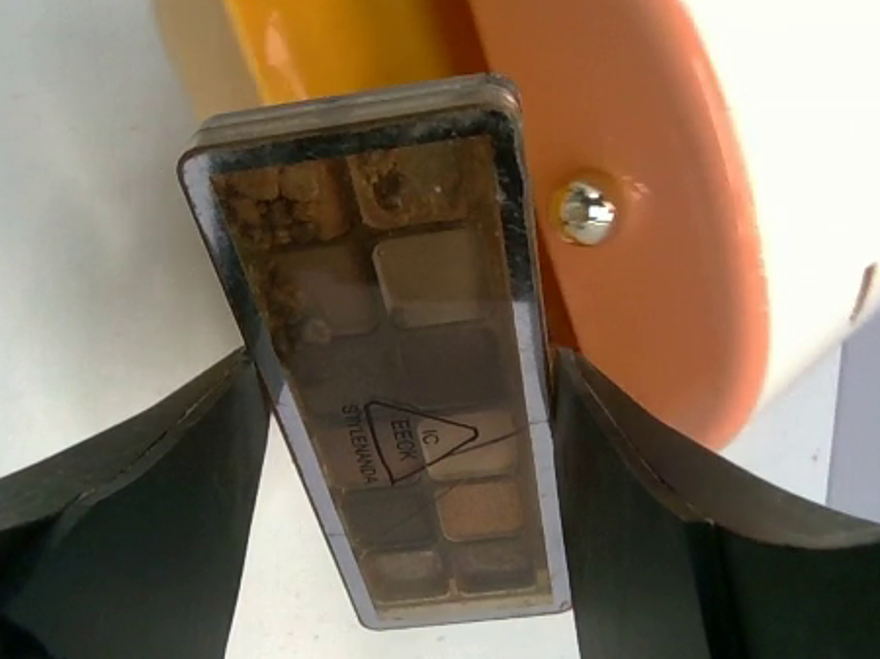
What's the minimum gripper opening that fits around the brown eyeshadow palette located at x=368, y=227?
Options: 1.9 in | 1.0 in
1.9 in
